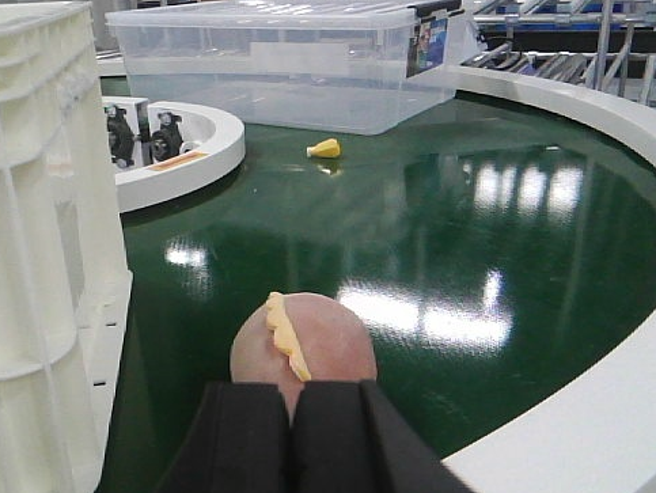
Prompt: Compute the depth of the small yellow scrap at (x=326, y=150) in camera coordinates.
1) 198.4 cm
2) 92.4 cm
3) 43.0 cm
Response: 2

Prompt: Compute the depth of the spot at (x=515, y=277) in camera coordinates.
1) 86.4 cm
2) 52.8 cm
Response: 2

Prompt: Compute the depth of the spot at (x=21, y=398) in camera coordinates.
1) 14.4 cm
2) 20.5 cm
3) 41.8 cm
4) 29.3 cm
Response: 4

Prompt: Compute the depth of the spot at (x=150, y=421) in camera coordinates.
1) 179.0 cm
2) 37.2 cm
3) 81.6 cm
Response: 2

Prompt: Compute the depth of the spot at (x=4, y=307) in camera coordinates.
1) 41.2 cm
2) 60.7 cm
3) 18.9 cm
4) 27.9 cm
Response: 4

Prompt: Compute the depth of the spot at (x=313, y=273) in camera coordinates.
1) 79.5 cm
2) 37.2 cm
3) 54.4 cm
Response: 3

